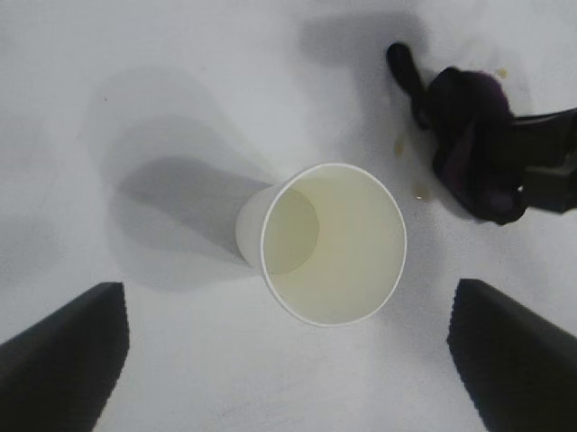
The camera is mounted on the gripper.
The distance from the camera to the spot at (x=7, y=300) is 222mm.
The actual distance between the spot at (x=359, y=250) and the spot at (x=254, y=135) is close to 89mm.
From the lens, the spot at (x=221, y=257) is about 262mm away.
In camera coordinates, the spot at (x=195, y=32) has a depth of 254mm.
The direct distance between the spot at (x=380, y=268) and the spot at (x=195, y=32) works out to 159mm.
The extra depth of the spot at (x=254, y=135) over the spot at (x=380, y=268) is 44mm.
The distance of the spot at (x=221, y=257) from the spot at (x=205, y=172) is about 49mm.
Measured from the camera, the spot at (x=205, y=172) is 257mm away.
